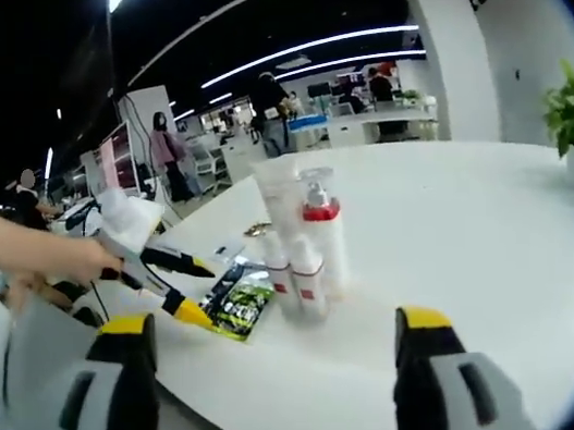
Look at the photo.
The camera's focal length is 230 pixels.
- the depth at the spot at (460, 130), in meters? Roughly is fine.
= 1.87
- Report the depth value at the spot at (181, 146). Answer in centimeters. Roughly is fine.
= 319
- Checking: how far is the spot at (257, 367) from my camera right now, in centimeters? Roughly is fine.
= 21
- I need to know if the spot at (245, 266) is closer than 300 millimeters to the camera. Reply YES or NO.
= NO
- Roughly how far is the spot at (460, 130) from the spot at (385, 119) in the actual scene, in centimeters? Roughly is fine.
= 93
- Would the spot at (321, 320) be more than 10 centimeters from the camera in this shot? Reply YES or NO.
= YES
